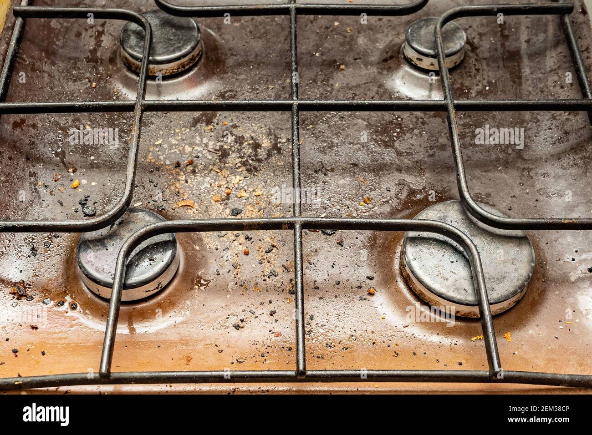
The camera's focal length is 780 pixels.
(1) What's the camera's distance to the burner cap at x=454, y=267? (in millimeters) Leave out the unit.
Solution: 591
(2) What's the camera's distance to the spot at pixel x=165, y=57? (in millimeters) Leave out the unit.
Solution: 681
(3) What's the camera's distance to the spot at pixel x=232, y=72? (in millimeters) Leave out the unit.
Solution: 708
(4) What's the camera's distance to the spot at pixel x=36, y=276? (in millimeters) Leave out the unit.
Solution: 610
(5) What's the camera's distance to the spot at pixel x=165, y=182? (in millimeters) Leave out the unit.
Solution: 651
